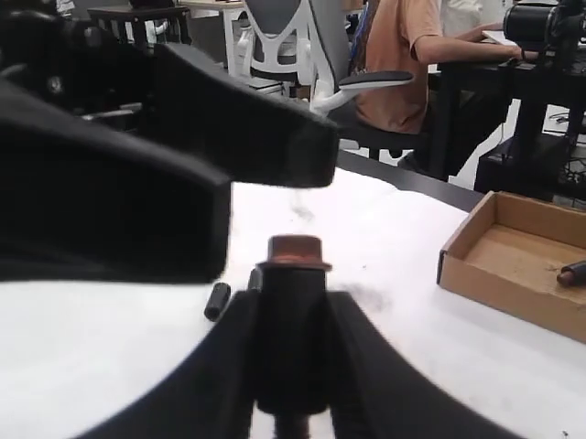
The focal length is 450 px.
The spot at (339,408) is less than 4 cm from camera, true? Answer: no
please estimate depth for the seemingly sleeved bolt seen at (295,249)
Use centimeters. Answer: About 12.0 cm.
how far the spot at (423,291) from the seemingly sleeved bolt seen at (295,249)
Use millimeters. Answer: The distance is about 343 mm.
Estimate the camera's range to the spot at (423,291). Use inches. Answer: About 17.0 in.
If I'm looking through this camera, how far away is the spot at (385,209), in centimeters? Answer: Approximately 57.0 cm.
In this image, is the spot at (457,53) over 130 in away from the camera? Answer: no
